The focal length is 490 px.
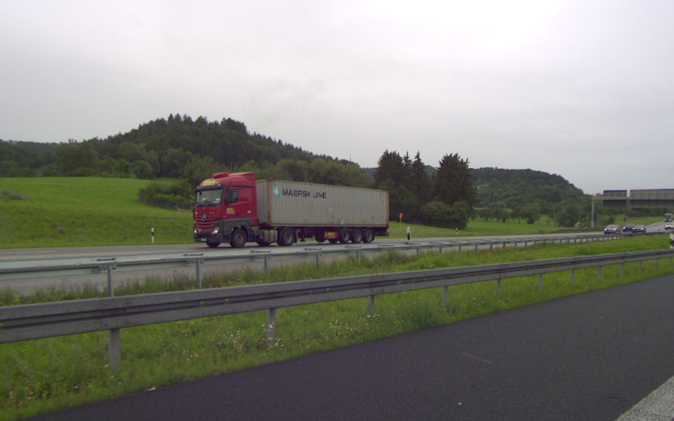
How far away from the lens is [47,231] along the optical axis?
27.4 metres

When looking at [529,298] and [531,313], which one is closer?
[531,313]

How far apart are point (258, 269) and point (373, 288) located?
17.7 ft

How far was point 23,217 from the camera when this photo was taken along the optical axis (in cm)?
2781

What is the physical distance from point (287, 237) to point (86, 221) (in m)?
13.5

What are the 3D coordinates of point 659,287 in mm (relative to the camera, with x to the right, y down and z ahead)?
(8133, 1893, 13163)

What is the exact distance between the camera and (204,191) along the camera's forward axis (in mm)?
26329

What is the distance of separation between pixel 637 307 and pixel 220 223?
19060mm

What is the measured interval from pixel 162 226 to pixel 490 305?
29074 millimetres

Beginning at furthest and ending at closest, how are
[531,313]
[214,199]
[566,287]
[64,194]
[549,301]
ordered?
[64,194] > [214,199] > [566,287] > [549,301] > [531,313]

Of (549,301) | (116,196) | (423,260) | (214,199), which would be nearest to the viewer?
(549,301)

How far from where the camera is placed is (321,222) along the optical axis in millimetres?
30520

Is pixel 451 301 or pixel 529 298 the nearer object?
pixel 451 301

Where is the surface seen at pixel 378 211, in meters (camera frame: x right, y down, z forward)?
(2.94, 0.11, 35.37)

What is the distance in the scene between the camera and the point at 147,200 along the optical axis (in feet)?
170

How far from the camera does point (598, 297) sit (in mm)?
10958

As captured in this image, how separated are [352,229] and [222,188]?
10017mm

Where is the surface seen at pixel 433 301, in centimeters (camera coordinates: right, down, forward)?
(163, 150, 852)

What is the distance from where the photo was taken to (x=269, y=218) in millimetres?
27549

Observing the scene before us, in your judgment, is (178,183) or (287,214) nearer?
(287,214)

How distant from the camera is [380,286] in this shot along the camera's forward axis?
747cm

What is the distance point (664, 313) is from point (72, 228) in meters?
29.6

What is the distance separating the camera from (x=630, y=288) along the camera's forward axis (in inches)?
499
